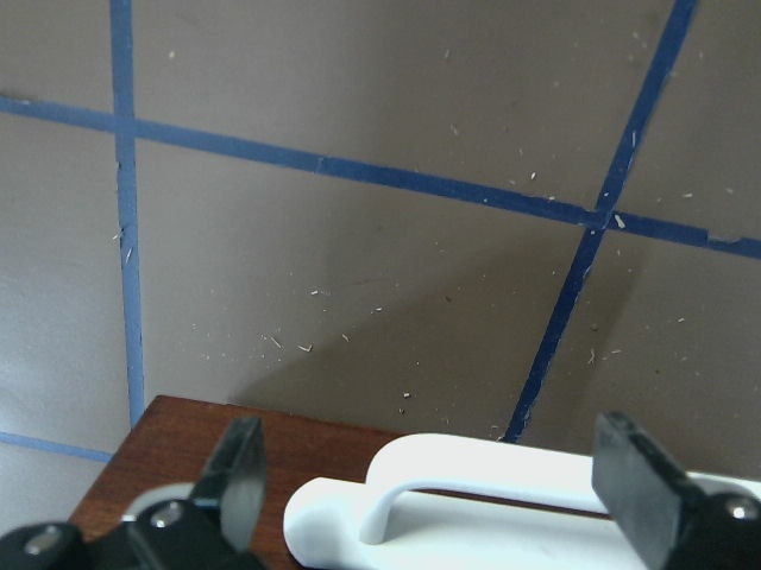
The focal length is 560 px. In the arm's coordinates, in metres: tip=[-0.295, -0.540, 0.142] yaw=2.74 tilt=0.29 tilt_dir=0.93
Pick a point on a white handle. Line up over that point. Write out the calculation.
White handle: at (440, 462)
Spot straight below the gripper: (436, 228)
Offset right in the image ≈ 0.004 m
Offset up in the image ≈ -0.025 m
Image right, in the arm's axes = (cos(yaw), sin(yaw)) = (cos(2.74), sin(2.74)) = (-0.920, 0.391)
Image up, in the arm's axes = (-sin(yaw), cos(yaw)) = (-0.391, -0.920)
Move = offset right · image right + offset up · image up = 0.004 · (-0.920, 0.391) + (-0.025) · (-0.391, -0.920) = (0.006, 0.025) m
Target = tip + move = (-0.295, -0.540) + (0.006, 0.025) = (-0.289, -0.515) m
Length of the move = √(0.006² + 0.025²) = 0.026 m
Already lined up (within 0.02 m)? 0.026 ≥ 0.02, so no
